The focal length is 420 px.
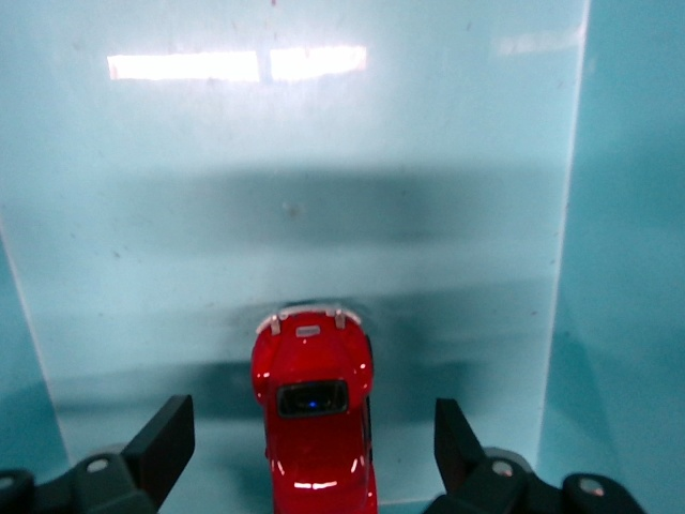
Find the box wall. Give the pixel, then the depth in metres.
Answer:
(633,268), 0.137 metres

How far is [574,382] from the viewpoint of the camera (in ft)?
0.560

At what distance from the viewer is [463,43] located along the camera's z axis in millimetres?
146

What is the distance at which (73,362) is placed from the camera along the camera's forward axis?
0.560ft

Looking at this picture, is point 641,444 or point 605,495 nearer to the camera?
point 605,495

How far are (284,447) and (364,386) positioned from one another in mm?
35

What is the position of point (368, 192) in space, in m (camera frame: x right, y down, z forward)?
(0.009, -0.026, 0.159)

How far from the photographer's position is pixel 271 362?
0.490ft

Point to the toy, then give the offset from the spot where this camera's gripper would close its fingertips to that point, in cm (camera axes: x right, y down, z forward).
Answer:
(314, 417), offset (0.0, -0.5, -2.0)

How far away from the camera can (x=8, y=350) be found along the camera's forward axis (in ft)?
0.511

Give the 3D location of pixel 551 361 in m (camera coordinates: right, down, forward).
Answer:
(0.092, 0.046, 0.184)

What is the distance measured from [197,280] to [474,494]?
0.400 ft

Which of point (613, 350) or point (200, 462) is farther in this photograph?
point (200, 462)

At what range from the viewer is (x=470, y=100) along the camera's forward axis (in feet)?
0.499

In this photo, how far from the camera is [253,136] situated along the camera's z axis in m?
0.150

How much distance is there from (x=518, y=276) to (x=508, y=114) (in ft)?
0.217

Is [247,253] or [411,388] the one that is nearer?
[247,253]

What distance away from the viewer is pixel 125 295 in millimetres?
164

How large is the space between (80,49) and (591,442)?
0.237 meters
